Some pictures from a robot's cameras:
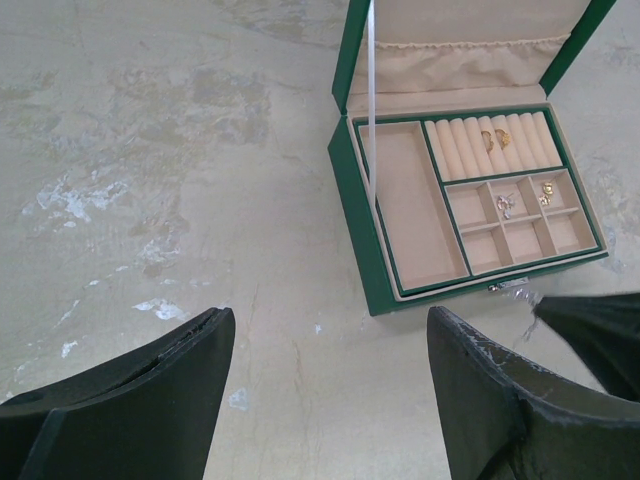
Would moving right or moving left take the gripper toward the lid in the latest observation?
right
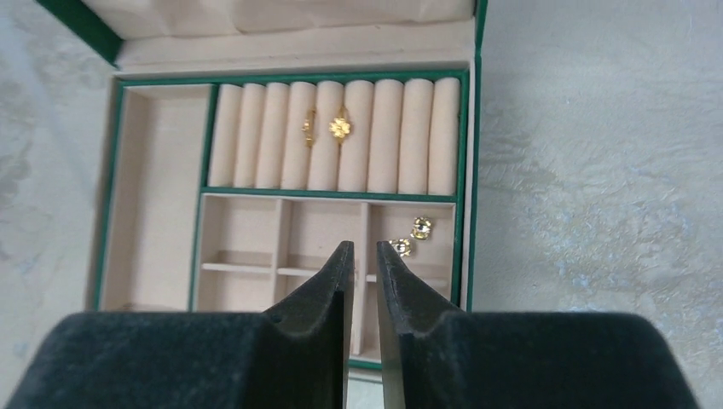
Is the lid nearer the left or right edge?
left
